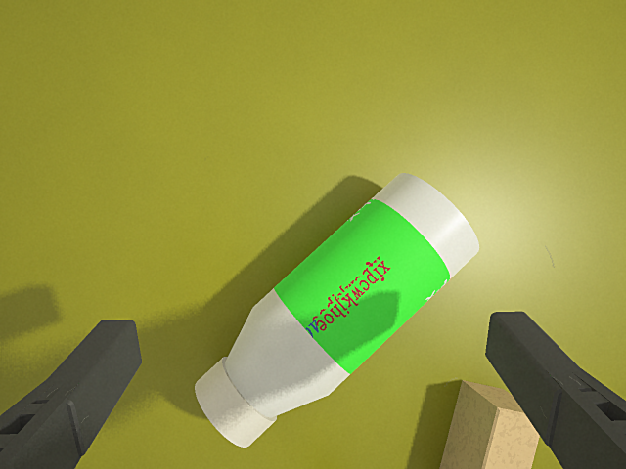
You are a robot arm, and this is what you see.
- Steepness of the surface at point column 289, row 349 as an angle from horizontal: 17 deg
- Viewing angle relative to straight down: 8 deg
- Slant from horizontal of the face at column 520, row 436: 0 deg
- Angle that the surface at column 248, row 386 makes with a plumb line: 62 deg
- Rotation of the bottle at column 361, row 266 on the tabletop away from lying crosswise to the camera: 42 deg
